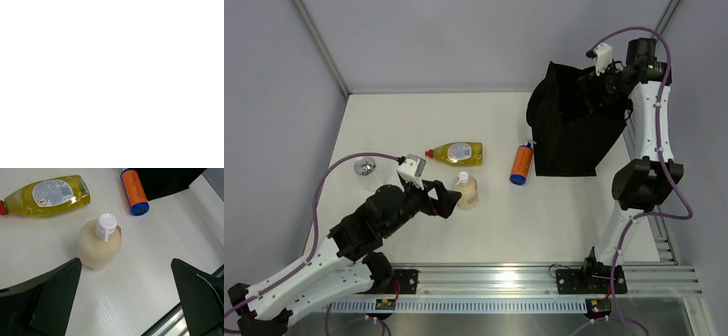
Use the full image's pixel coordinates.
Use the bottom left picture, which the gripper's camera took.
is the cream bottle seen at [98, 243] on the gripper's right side No
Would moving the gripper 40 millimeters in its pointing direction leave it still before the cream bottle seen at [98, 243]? Yes
